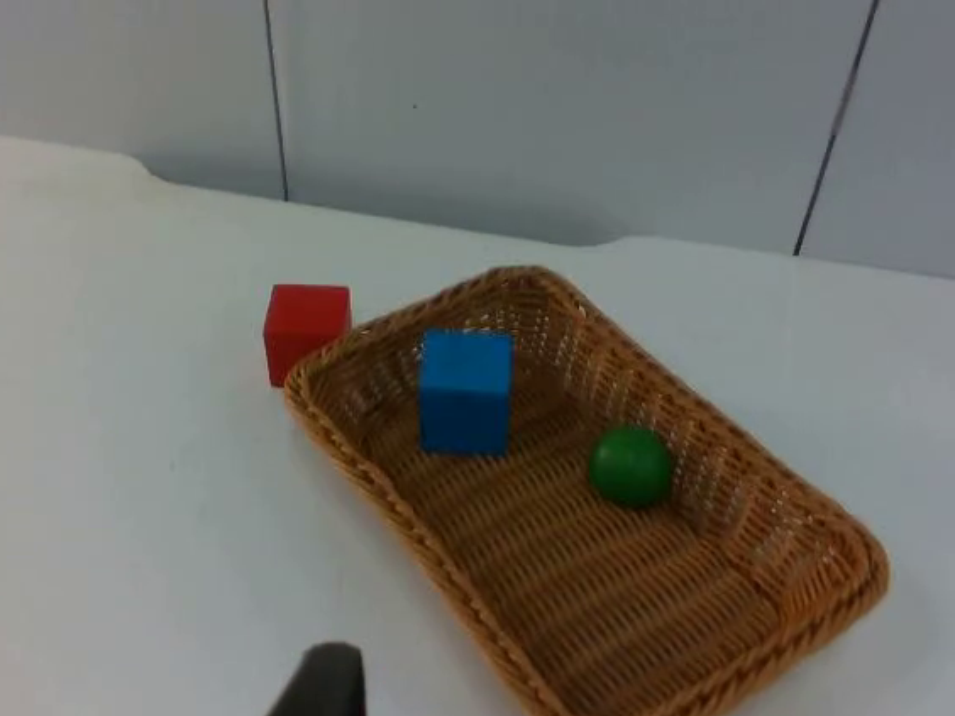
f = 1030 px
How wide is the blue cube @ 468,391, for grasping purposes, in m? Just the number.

0.049

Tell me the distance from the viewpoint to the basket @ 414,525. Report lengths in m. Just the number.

0.497

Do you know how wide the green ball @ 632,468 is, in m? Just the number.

0.043

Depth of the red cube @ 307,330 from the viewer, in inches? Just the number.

24.5

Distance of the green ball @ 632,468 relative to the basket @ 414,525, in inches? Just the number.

5.0

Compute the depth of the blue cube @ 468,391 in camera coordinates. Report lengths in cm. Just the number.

55.5

